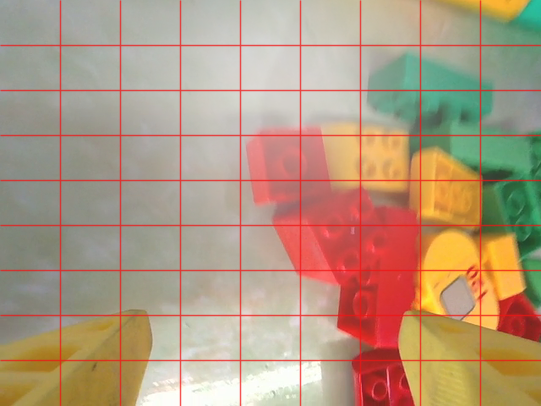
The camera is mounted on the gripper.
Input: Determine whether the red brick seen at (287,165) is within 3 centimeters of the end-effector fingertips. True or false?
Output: false
